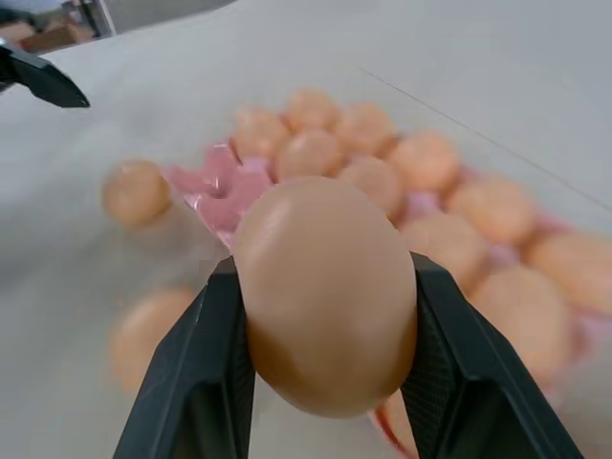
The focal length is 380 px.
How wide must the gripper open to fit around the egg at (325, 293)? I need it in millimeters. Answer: about 32 millimeters
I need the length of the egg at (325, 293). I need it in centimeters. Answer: about 4.7 centimeters
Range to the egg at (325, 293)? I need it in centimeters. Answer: about 6.6 centimeters
